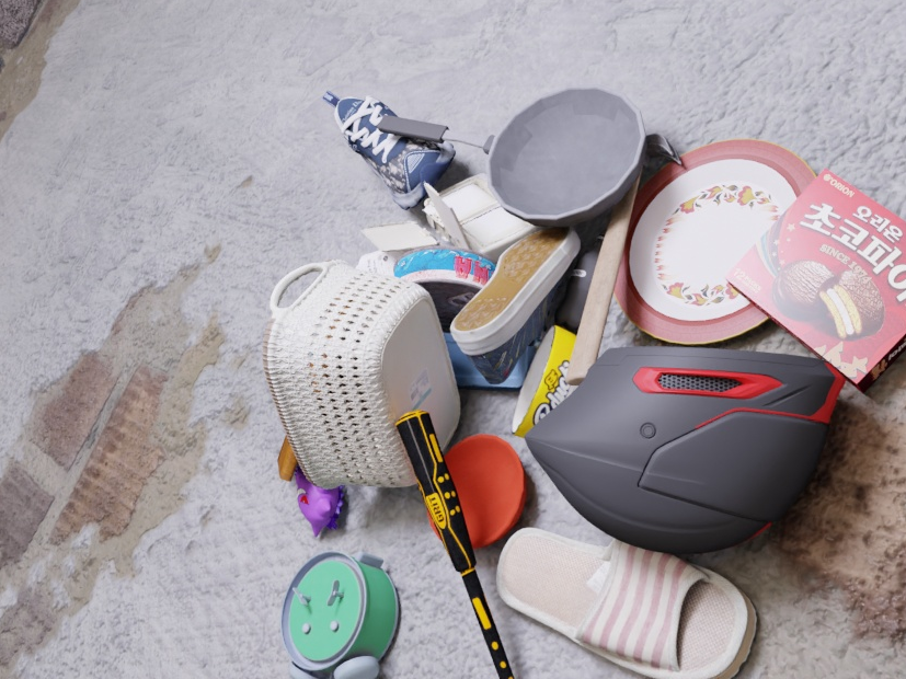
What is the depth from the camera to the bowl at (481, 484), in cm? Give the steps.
Edges: (473, 434), (505, 536)
Actual size across the line of sight ~ 11.0 cm
Size in the image = sqrt((505 - 473)**2 + (536 - 434)**2) = 107 px
Focal length ~ 1010 px
Depth = focal length * actual size / size in the image = 1010 * 11.0 / 107 = 103.8 cm
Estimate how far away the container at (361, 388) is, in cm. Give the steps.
Edges: (338, 261), (338, 486)
Actual size across the line of sight ~ 24.2 cm
Size in the image = 486 - 261 = 225 px
Depth = focal length * actual size / size in the image = 1010 * 24.2 / 225 = 108.6 cm
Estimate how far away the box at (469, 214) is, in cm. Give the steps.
Edges: (363, 233), (536, 227)
Actual size across the line of sight ~ 20.1 cm
Size in the image = sqrt((536 - 363)**2 + (233 - 227)**2) = 173 px
Depth = focal length * actual size / size in the image = 1010 * 20.1 / 173 = 117.3 cm
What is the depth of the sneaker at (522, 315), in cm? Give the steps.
Edges: (571, 229), (471, 363)
Actual size across the line of sight ~ 17.6 cm
Size in the image = sqrt((571 - 471)**2 + (363 - 229)**2) = 167 px
Depth = focal length * actual size / size in the image = 1010 * 17.6 / 167 = 106.4 cm
